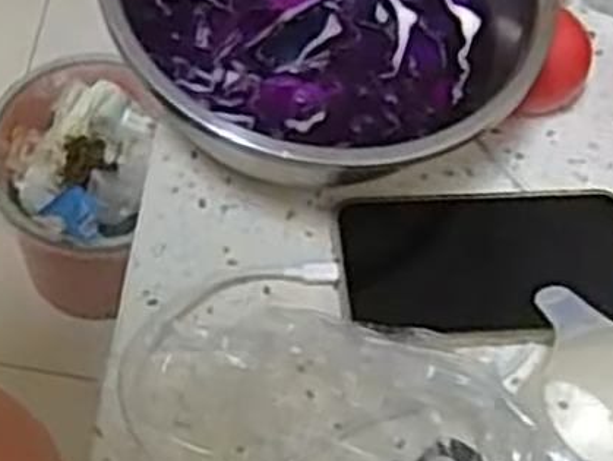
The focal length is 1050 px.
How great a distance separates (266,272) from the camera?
517 mm

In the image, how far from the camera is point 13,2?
58.93 inches

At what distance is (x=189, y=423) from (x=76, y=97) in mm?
736

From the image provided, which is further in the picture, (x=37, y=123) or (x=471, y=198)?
(x=37, y=123)

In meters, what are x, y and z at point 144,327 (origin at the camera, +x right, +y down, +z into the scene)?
(-0.077, 0.046, 0.497)

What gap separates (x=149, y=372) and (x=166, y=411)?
2.0 centimetres

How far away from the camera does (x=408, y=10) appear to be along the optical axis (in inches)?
21.49

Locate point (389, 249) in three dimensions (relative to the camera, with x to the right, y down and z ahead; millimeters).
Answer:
(41, 9, 533)

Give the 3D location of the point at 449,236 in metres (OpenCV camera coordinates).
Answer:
(0.071, 0.003, 0.534)

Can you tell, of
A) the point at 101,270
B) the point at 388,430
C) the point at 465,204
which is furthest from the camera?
the point at 101,270

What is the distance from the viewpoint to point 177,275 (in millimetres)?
510

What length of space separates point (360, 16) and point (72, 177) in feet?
2.020

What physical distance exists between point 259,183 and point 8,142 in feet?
2.127

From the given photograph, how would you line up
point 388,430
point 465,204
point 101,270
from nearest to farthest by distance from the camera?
point 388,430, point 465,204, point 101,270

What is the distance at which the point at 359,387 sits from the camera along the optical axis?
49.7 centimetres

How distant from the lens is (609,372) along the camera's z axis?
0.519 meters

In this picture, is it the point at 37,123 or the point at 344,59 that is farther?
the point at 37,123

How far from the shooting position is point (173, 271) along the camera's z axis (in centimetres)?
51.1

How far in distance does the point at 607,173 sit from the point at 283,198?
17.6 cm

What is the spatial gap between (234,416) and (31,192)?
2.180ft

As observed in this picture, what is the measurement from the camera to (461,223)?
533 millimetres

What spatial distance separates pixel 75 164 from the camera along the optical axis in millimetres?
1099

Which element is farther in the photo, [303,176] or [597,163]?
[597,163]
